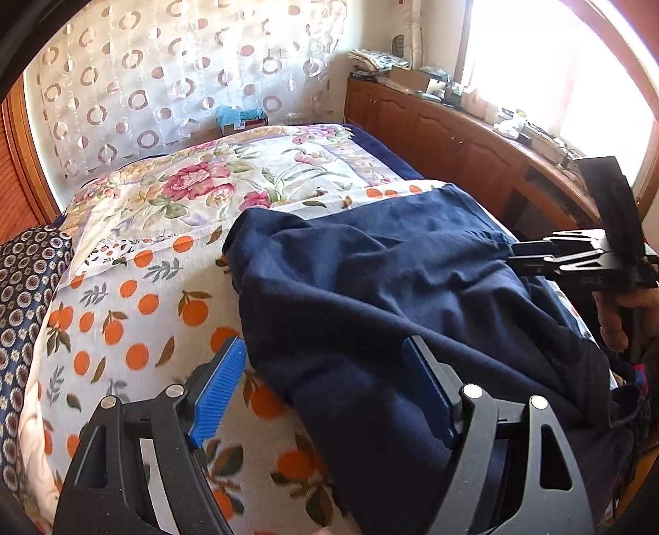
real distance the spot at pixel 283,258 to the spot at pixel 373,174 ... 80.2 cm
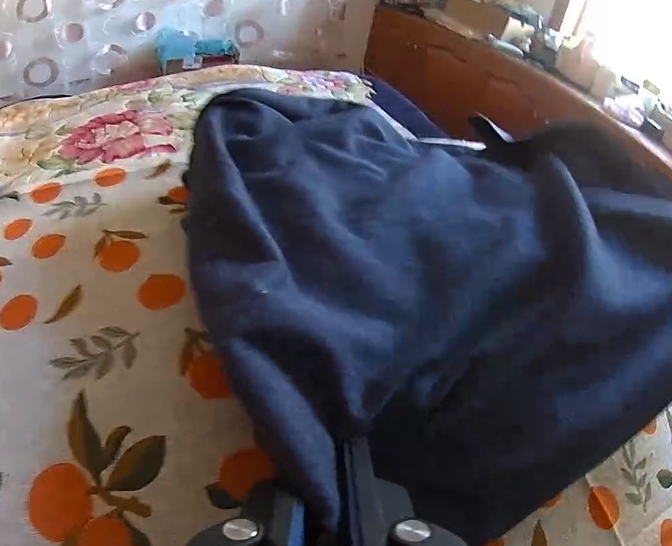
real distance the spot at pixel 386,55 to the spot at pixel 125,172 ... 188.9 cm
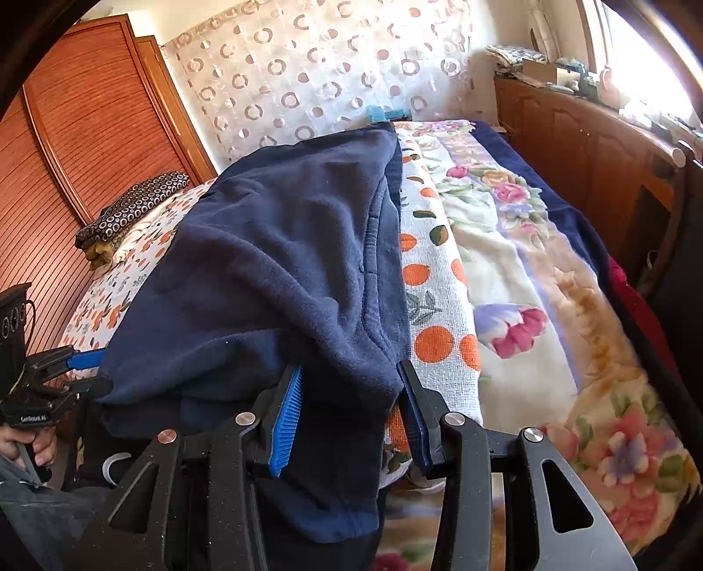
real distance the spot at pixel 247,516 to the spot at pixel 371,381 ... 7.0 cm
